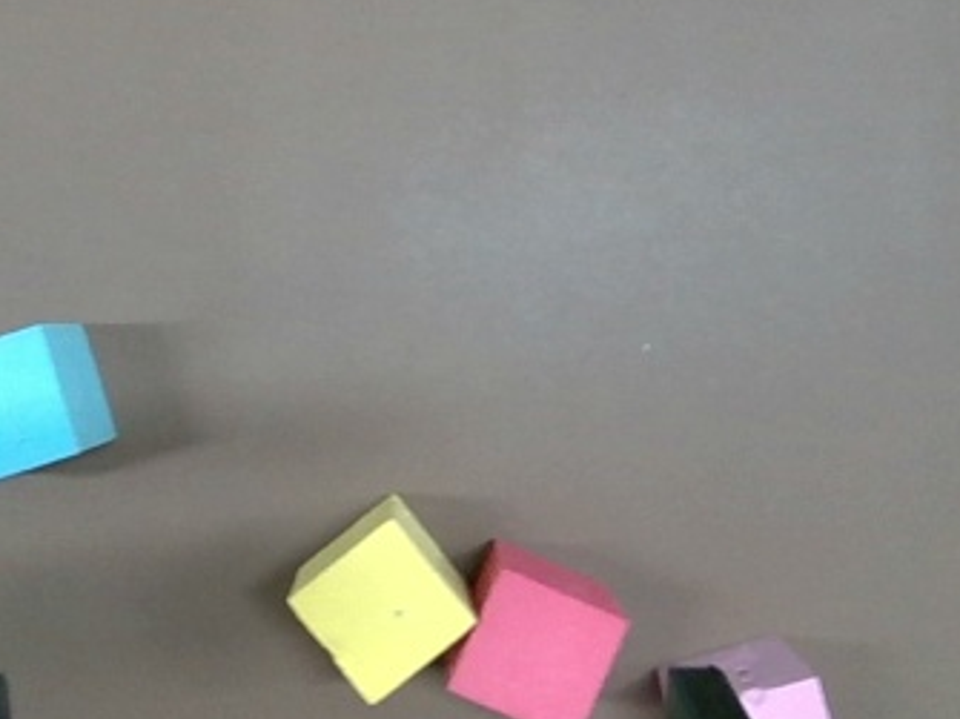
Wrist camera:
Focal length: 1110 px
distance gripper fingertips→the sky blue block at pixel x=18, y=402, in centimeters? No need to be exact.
~35 centimeters
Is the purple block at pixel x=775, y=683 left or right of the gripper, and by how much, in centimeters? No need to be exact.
right 17 centimeters
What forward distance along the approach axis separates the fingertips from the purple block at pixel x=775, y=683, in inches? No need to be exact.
~12 inches
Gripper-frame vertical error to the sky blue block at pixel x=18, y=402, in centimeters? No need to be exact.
down 3 centimeters
